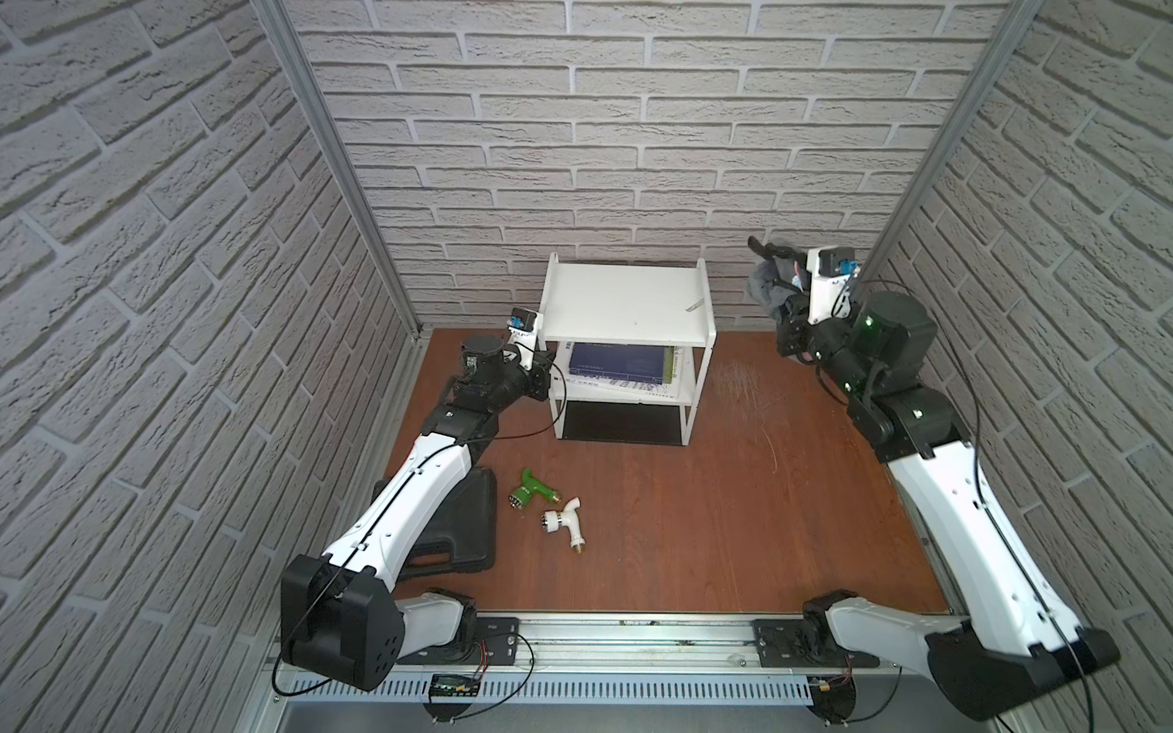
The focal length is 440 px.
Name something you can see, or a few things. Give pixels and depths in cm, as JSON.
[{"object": "white toy drill", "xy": [567, 517], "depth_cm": 87.2}, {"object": "dark blue book", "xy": [638, 363], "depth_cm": 88.6}, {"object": "aluminium corner post", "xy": [278, 17], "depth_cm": 70.6}, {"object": "green toy drill", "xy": [520, 497], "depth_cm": 88.6}]
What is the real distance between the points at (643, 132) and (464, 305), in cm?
64.3
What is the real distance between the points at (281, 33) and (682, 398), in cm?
92.0
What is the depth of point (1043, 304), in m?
0.67
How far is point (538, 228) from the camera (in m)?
1.03
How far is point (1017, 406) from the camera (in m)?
0.72
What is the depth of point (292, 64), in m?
0.75
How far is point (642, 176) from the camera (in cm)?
93.4
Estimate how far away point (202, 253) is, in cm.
59.4
